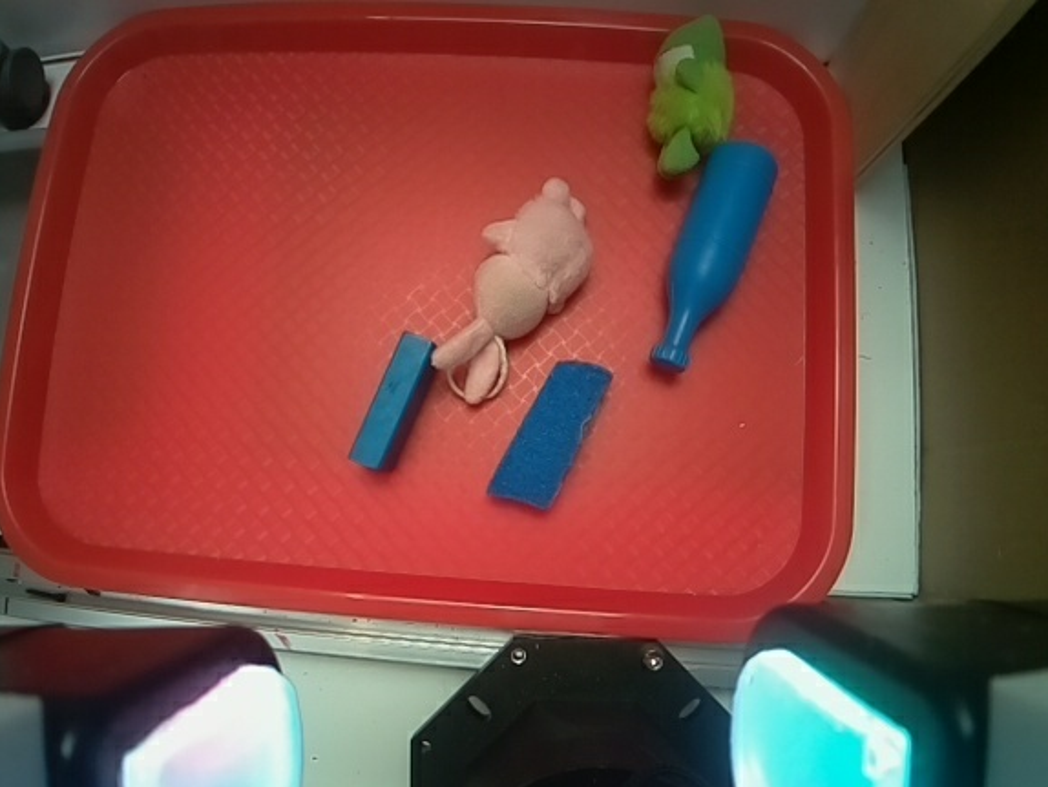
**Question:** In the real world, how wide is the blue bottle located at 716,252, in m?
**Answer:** I'd put it at 0.032 m.

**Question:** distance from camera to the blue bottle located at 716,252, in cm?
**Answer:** I'd estimate 26.4 cm.

